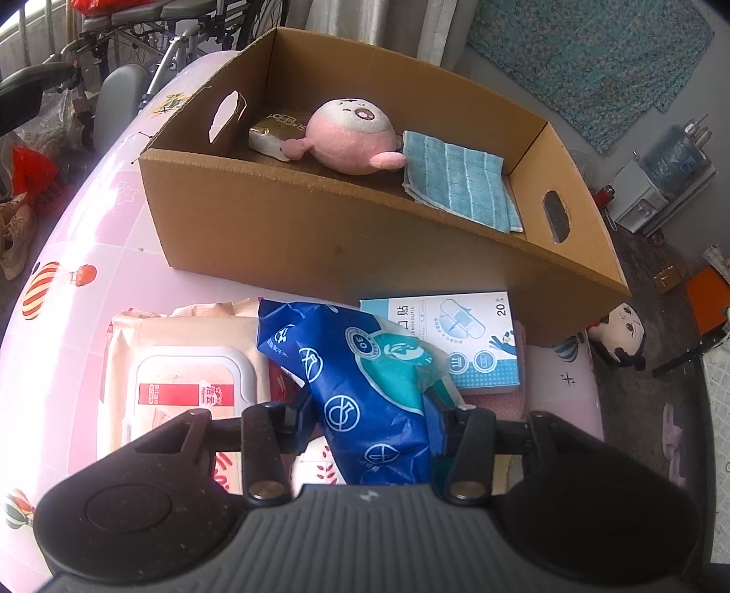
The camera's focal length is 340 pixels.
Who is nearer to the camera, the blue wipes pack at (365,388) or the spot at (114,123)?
blue wipes pack at (365,388)
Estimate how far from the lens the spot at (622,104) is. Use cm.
112.5
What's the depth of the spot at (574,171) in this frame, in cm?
31.0
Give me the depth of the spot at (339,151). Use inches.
11.7
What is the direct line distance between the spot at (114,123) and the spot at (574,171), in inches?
32.8
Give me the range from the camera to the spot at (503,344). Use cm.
19.9
